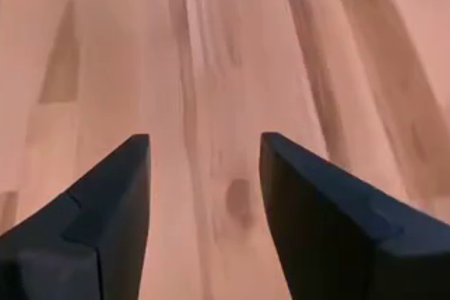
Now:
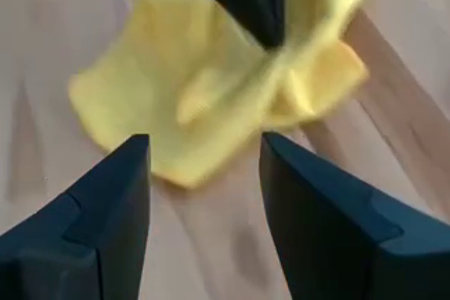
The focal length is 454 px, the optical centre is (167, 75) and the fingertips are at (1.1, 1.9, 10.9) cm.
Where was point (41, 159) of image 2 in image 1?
[76, 72]
